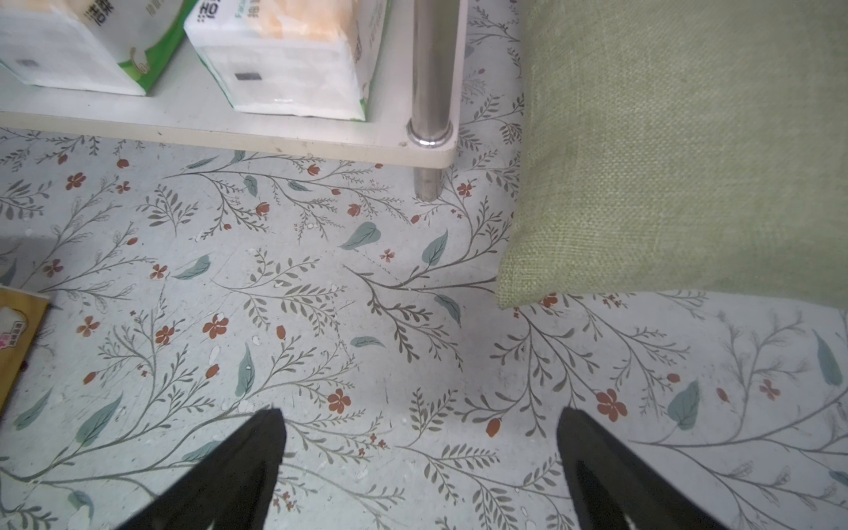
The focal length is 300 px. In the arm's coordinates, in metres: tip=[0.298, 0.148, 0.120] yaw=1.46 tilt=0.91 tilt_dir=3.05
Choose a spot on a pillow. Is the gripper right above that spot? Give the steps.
Pillow: pixel (684, 179)
Where the gripper would land: (426, 420)
Gap right in the image ≈ 0.120 m
Gap up in the image ≈ 0.095 m
Image right, in the arm's axes = (cos(yaw), sin(yaw)) = (cos(1.46), sin(1.46)) = (0.111, 0.994)
Image up, in the arm's axes = (-sin(yaw), cos(yaw)) = (-0.994, 0.111)
Move = gap right × image right + gap up × image up = 0.120 × (0.111, 0.994) + 0.095 × (-0.994, 0.111) = (-0.081, 0.130) m
Goal = tip + move = (0.298, 0.148) + (-0.081, 0.130) = (0.217, 0.278) m
Distance to move = √((-0.081)² + 0.130²) = 0.153 m
Lined up (within 0.02 m)? 0.153 ≥ 0.02, so no
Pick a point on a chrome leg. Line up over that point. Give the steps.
Chrome leg: pixel (428, 127)
Where the gripper would land: (426, 420)
Gap right in the image ≈ 0.003 m
Gap up in the image ≈ 0.156 m
Image right, in the arm's axes = (cos(yaw), sin(yaw)) = (cos(1.46), sin(1.46)) = (0.111, 0.994)
Image up, in the arm's axes = (-sin(yaw), cos(yaw)) = (-0.994, 0.111)
Move = gap right × image right + gap up × image up = 0.003 × (0.111, 0.994) + 0.156 × (-0.994, 0.111) = (-0.155, 0.020) m
Goal = tip + move = (0.298, 0.148) + (-0.155, 0.020) = (0.143, 0.168) m
Distance to move = √((-0.155)² + 0.020²) = 0.156 m
Lined up before the move (within 0.02 m)? 0.156 ≥ 0.02, so no
